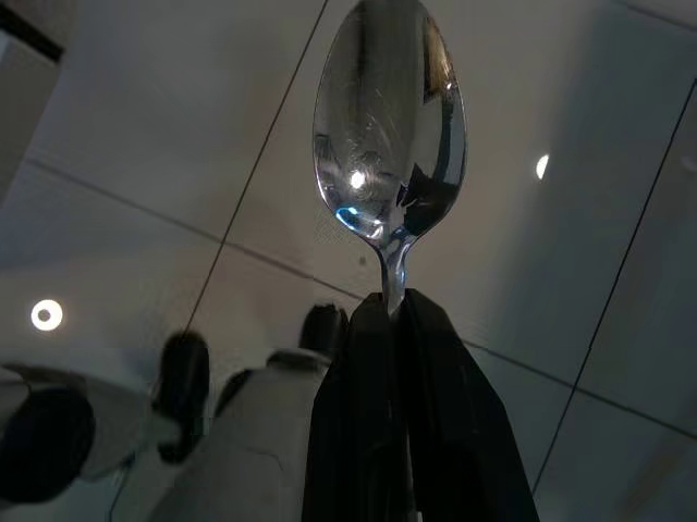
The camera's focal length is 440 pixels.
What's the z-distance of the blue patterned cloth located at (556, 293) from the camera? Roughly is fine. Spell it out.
no blue patterned cloth visible
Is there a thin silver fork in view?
nope
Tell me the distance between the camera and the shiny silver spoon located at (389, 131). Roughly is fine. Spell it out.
eleven centimetres
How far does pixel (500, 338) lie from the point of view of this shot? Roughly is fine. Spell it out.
sixty-five centimetres
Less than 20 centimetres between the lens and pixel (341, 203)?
yep
